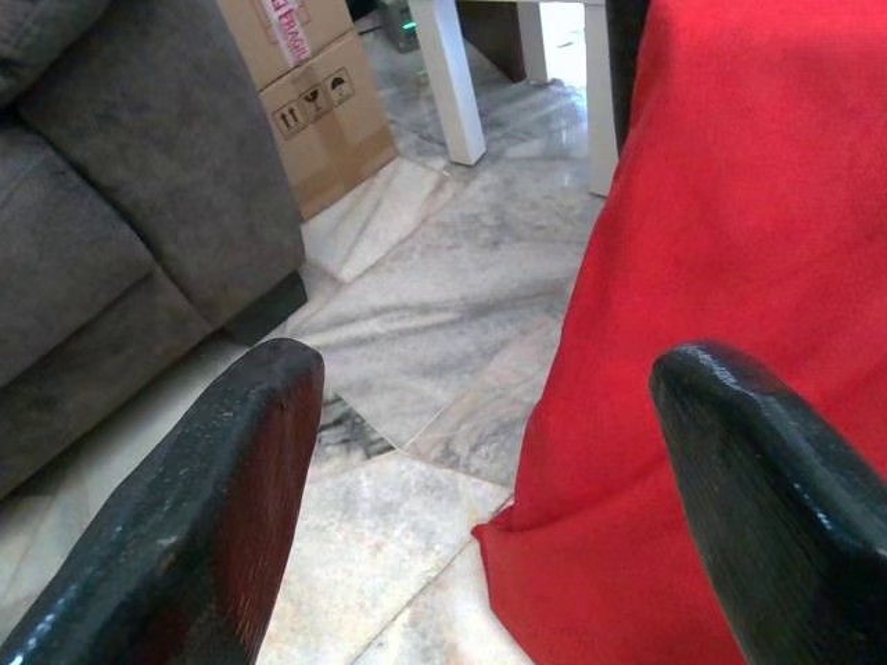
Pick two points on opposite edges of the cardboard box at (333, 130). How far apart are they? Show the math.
Real span: about 22.1 cm
Endpoints: (307, 63), (355, 186)
Span in the image = sqrt((355 - 307)^2 + (186 - 63)^2) = 132 px
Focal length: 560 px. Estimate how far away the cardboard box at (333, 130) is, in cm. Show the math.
Depth = focal length * real span / span in the image = 560 * 22.1 / 132 = 93.8 cm
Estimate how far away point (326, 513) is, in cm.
66.0
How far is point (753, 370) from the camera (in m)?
0.083
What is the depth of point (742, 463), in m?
0.071
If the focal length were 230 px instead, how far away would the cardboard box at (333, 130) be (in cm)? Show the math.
Depth = focal length * real span / span in the image = 230 * 22.1 / 132 = 38.5 cm
